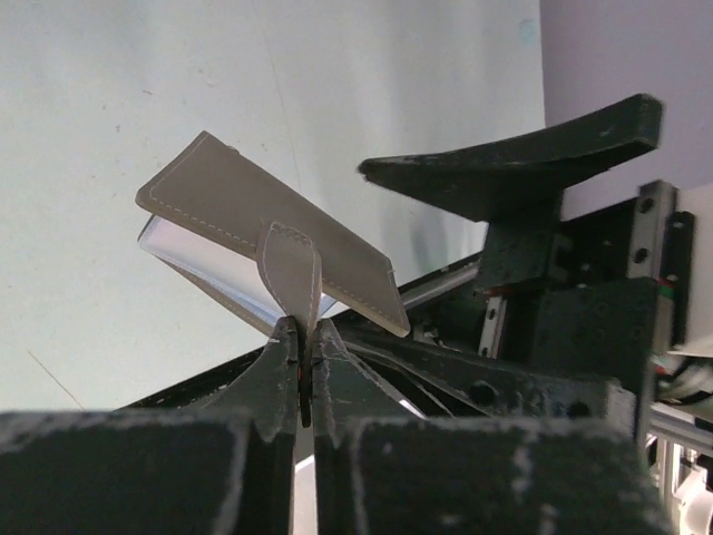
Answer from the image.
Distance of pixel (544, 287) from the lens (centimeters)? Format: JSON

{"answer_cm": 21.9}

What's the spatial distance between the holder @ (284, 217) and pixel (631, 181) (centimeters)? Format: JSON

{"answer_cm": 67.0}

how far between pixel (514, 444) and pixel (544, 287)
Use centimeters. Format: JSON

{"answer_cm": 19.8}

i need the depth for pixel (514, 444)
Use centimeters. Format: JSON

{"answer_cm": 3.4}

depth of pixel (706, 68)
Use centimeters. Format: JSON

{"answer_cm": 60.2}

